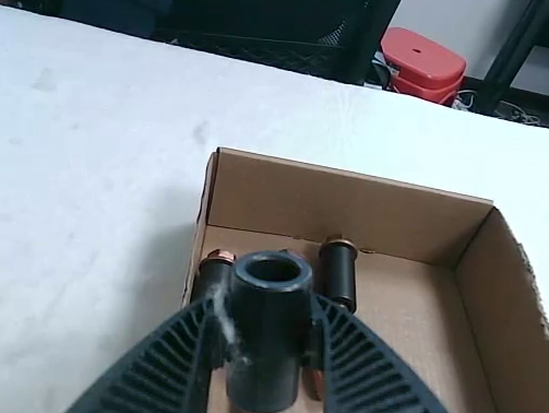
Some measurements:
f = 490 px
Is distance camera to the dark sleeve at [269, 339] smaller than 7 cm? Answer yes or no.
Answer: No
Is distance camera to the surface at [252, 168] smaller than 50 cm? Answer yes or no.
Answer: Yes
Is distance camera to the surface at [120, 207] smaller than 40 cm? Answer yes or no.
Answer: Yes
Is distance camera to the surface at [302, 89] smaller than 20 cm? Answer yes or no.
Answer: No
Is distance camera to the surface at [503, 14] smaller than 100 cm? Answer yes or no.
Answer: No
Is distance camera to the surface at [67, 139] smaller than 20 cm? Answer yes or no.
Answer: No
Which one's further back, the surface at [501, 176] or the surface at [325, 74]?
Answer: The surface at [325, 74]
